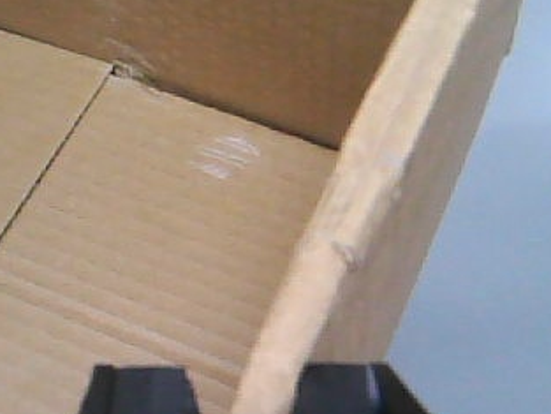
<question>Taking depth into account, what's the distance between point x=412, y=409 and point x=187, y=407?
A. 2.4 centimeters B. 1.4 centimeters C. 4.3 centimeters</question>
<answer>A. 2.4 centimeters</answer>
<question>Tell me how far into the scene point x=412, y=409 sits, measured from the camera.
A. 9.6 centimeters B. 5.4 centimeters C. 16.8 centimeters</question>
<answer>A. 9.6 centimeters</answer>
<question>Find the difference in distance from the camera, point x=73, y=67 versus point x=32, y=374.
A. 13.3 centimeters B. 7.2 centimeters</question>
<answer>B. 7.2 centimeters</answer>
<question>Check whether point x=349, y=219 lies at a greater depth than point x=243, y=34.
A. Yes B. No</question>
<answer>B. No</answer>
